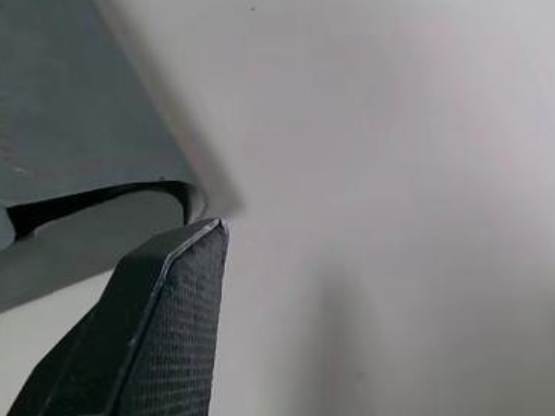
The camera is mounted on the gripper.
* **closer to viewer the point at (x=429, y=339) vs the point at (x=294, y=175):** The point at (x=429, y=339)
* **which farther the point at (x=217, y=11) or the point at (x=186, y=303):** The point at (x=217, y=11)
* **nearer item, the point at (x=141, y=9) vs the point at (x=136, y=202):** The point at (x=136, y=202)
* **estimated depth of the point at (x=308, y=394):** 15.1 centimetres
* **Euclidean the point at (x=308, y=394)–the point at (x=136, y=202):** 6.4 centimetres
